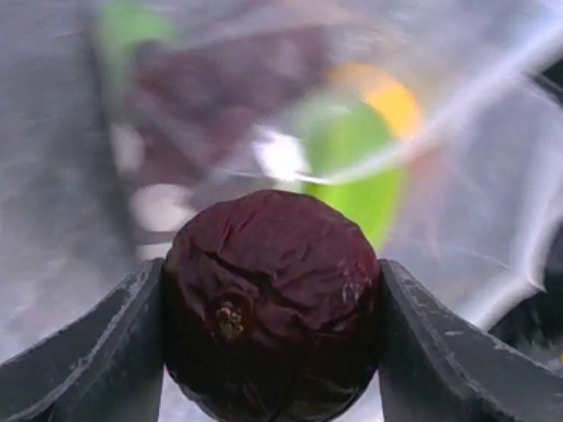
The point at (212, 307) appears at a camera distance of 125 millimetres.
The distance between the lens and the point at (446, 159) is 527 millimetres.
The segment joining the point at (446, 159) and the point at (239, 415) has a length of 431 millimetres.
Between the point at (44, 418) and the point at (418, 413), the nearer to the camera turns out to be the point at (44, 418).
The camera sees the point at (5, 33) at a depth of 333 millimetres.
